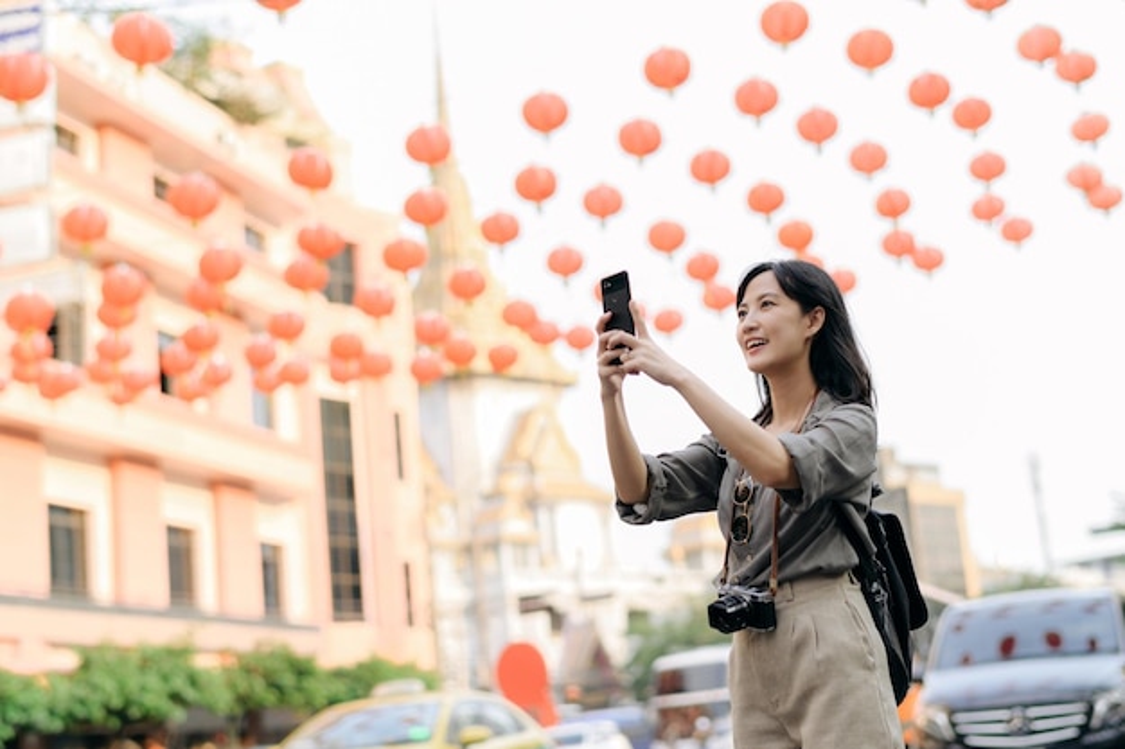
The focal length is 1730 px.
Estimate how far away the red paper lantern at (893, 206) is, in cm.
1332.0
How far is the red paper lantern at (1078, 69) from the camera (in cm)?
1194.5
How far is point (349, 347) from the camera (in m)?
16.391
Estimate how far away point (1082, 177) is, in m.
13.203
